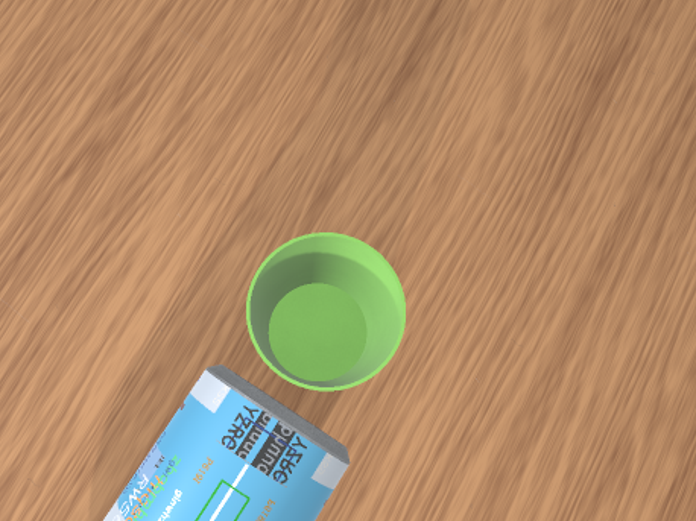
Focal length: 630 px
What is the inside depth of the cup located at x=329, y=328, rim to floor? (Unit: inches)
2.6
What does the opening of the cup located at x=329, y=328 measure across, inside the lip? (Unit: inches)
2.1
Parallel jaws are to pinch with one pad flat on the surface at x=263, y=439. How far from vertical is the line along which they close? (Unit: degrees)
2
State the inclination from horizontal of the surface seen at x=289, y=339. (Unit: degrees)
0
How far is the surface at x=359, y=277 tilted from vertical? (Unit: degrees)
4
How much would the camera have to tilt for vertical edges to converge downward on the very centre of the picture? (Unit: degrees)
14
